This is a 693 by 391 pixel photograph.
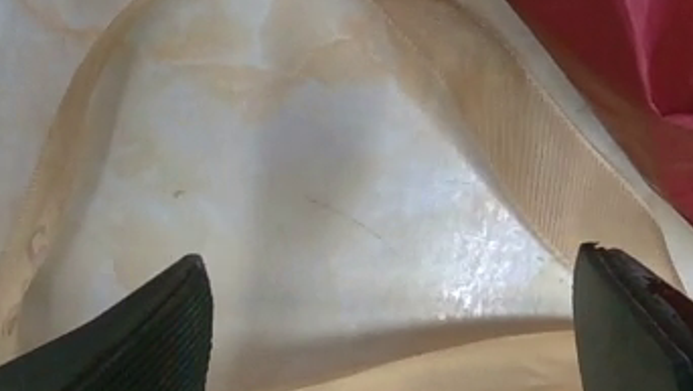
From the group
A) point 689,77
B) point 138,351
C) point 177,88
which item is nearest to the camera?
point 138,351

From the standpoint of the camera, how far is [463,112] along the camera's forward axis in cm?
20.1

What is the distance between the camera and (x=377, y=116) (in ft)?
0.649

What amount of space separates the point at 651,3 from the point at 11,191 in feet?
0.435

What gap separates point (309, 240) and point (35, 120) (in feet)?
0.209

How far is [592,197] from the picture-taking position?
0.211 meters

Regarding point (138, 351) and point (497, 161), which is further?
point (497, 161)

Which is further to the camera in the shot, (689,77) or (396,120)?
(396,120)

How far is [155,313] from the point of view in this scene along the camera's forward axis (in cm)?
11.5

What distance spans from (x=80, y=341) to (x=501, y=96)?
124mm

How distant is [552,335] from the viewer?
8.58 inches

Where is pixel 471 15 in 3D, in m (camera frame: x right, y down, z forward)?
(0.029, -0.041, 0.197)

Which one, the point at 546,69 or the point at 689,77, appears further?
the point at 546,69

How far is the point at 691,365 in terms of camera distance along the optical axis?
93mm

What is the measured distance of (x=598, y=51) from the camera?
0.157 m

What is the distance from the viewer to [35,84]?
7.19 inches

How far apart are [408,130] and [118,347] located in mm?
110

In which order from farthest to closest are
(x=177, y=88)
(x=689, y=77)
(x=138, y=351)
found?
(x=177, y=88)
(x=689, y=77)
(x=138, y=351)

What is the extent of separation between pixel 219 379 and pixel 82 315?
3.4cm

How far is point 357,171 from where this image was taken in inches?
7.87

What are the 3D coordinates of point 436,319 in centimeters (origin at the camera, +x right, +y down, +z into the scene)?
(2.2, 3.0, 21.1)

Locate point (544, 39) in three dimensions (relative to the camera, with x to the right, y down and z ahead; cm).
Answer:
(3.9, -3.1, 17.0)

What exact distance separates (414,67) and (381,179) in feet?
0.087
